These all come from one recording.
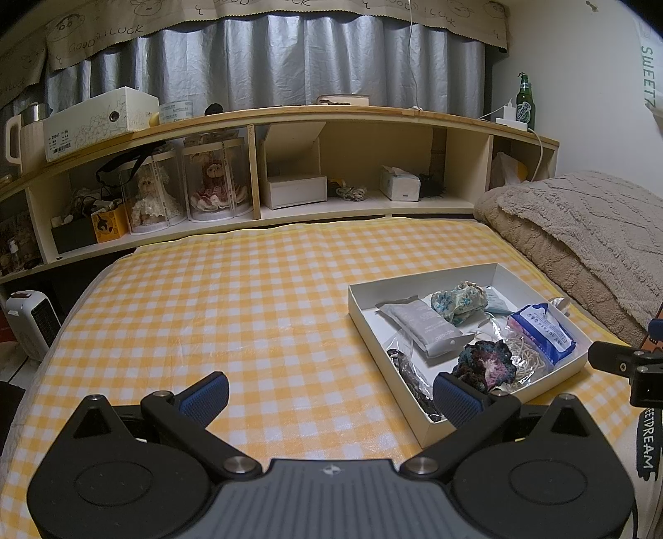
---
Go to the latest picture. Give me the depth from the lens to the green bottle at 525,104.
82.1 cm
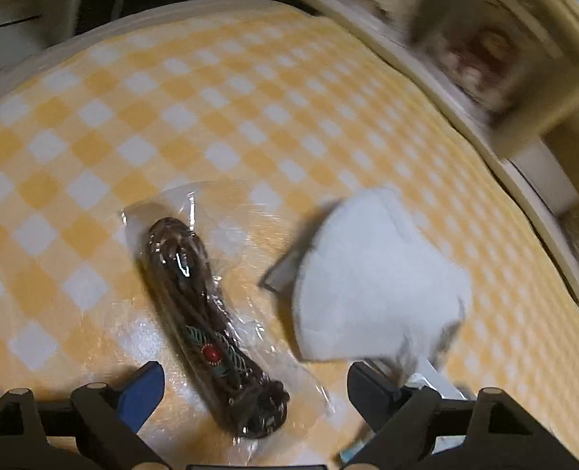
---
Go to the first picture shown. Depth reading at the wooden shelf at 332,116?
66.0 cm
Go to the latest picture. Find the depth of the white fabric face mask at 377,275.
22.3 cm
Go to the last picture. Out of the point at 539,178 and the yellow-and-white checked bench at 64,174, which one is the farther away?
the point at 539,178
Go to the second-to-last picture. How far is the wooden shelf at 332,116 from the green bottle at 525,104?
81.7 cm
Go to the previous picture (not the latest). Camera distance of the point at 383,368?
38.9 cm
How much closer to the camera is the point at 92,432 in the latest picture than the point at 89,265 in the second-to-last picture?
64.4 cm
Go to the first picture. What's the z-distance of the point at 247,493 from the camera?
5.1 cm
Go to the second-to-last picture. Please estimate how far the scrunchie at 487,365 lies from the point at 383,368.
13.3 cm
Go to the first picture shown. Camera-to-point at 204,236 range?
73.3 cm
